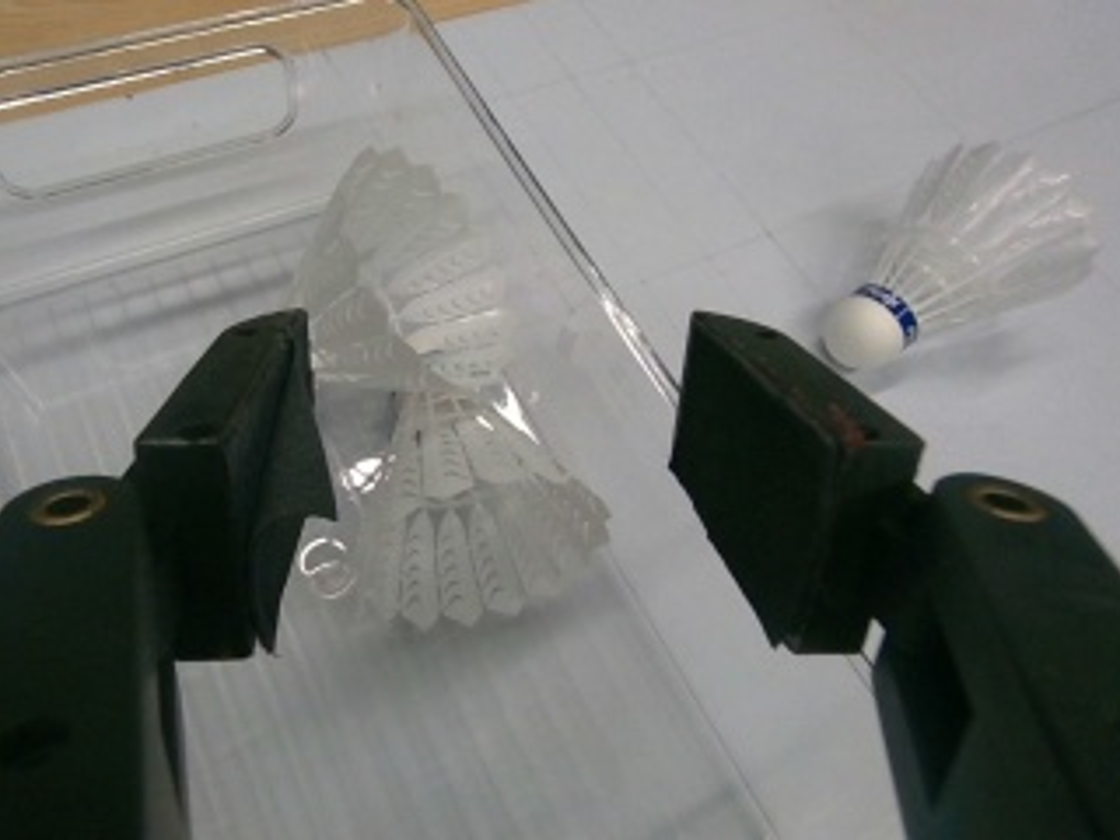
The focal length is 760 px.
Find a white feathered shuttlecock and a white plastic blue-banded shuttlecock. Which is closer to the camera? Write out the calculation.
White feathered shuttlecock: pixel (481, 530), depth ≈ 21.7 cm
White plastic blue-banded shuttlecock: pixel (992, 250), depth ≈ 24.3 cm
Depths: 21.7 < 24.3
Answer: white feathered shuttlecock
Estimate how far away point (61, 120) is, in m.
0.28
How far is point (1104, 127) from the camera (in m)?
0.35
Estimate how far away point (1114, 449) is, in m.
0.27
